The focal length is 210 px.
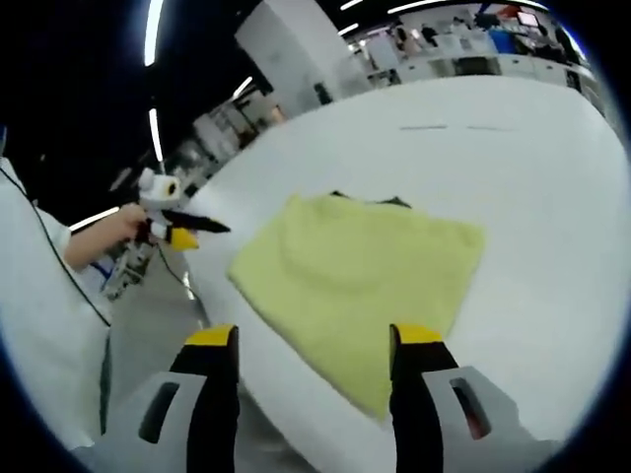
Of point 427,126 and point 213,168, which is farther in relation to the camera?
point 213,168

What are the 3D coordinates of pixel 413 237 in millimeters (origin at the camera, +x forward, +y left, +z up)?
(211, -111, -1)

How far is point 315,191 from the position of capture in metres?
0.421

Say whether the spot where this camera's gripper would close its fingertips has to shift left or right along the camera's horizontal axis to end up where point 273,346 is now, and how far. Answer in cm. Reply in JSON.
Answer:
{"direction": "left", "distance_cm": 5.8}

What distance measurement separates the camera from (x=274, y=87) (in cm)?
273.4

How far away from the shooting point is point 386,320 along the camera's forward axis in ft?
0.532

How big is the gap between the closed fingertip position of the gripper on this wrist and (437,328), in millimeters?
90

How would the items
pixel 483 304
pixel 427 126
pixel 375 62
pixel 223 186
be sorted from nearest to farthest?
pixel 483 304
pixel 427 126
pixel 223 186
pixel 375 62

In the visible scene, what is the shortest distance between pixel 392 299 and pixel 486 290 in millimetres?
93

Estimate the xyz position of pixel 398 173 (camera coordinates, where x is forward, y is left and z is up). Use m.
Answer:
(0.315, -0.142, 0.104)

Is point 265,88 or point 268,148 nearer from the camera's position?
point 268,148

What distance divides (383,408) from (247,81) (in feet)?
18.216

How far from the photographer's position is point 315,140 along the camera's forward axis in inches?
27.46

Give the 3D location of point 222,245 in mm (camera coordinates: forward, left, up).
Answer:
(494, 227, -23)

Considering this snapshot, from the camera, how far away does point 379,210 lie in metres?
0.270

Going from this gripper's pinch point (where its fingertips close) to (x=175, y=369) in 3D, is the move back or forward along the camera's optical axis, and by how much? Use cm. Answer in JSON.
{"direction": "back", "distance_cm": 6.9}

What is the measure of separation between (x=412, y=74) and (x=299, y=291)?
2.407m

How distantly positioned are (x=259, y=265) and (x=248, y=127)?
5582mm

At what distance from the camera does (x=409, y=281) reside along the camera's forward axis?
0.587ft

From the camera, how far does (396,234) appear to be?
22.9 centimetres

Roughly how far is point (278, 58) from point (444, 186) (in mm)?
3287

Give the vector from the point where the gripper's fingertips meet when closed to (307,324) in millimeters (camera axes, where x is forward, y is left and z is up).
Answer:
(75, 17, -36)

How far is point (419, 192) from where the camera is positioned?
0.262 m

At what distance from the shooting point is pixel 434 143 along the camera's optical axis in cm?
31.9

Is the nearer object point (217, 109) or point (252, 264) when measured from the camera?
point (252, 264)

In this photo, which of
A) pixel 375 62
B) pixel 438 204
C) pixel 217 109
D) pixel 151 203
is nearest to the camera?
pixel 438 204

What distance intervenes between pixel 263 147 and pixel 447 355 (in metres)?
1.328
